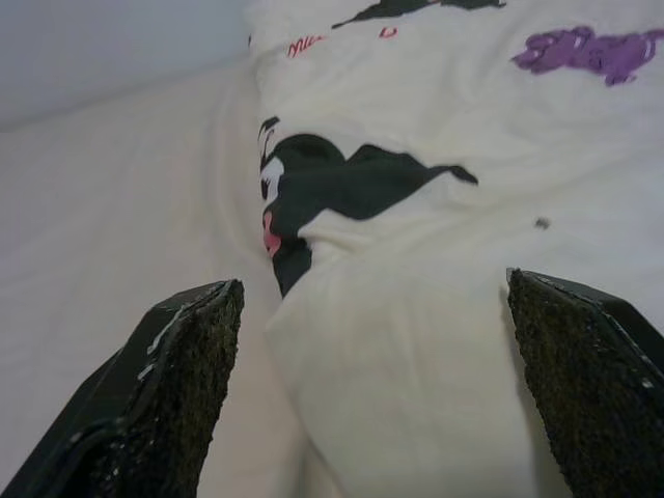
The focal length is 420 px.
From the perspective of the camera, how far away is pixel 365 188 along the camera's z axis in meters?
0.26

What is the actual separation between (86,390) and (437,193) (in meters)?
0.21

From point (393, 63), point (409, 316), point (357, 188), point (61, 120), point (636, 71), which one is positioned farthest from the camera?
point (61, 120)

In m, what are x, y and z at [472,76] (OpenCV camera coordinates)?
(0.114, -0.143, 0.345)

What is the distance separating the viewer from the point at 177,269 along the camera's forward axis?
333 millimetres

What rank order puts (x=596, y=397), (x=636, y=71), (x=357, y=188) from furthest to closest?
(x=636, y=71) > (x=357, y=188) > (x=596, y=397)

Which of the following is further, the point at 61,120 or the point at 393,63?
the point at 61,120

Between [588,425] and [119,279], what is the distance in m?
0.35

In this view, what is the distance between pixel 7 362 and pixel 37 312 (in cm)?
4.6

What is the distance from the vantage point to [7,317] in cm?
33.7

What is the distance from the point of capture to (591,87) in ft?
0.96

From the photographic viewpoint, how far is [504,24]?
408mm

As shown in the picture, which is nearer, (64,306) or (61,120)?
(64,306)

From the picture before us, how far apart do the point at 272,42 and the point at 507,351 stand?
561 mm

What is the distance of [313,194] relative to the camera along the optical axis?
0.27 meters

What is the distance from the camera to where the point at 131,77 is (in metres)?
0.82

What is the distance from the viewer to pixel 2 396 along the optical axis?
0.28 meters

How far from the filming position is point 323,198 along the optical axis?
0.869ft

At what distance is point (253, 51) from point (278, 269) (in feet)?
1.47

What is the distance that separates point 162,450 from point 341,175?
0.735 ft

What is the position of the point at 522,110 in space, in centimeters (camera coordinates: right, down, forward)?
(13.1, -9.7, 29.2)

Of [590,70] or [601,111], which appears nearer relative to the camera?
[601,111]

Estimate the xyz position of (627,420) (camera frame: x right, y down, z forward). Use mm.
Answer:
(44, 26, 62)
